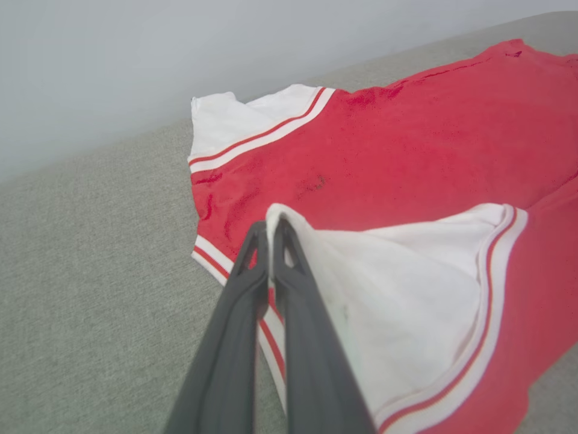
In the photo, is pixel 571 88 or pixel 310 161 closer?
pixel 310 161

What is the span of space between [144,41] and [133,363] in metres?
0.389

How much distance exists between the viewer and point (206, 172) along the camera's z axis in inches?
9.79

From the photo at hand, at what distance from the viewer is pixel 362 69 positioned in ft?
1.176

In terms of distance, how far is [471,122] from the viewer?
0.268 m

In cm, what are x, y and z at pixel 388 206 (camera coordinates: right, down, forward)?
(7.3, -0.8, 21.6)

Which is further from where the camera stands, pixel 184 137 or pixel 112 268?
pixel 184 137

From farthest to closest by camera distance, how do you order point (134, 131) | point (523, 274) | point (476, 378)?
point (134, 131) → point (523, 274) → point (476, 378)

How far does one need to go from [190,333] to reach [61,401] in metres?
0.076

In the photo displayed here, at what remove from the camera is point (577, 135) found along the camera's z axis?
0.249 meters

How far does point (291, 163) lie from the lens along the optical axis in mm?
247

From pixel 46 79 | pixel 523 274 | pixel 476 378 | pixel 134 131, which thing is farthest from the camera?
pixel 134 131

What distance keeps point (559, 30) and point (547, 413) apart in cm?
51.7

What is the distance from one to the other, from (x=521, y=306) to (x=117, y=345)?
0.237 meters

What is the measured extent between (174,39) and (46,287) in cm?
34.7

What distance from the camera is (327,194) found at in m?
0.226

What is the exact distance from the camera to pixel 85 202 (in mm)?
246

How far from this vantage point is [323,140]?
0.867 feet

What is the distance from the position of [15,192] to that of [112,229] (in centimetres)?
14.0

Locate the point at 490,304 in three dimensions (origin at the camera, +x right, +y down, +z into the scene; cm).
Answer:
(11.5, 5.0, 16.8)

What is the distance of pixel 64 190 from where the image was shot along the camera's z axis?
26.2cm

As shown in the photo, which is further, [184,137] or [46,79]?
[46,79]

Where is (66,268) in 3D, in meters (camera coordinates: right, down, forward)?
(-0.158, 0.037, 0.206)
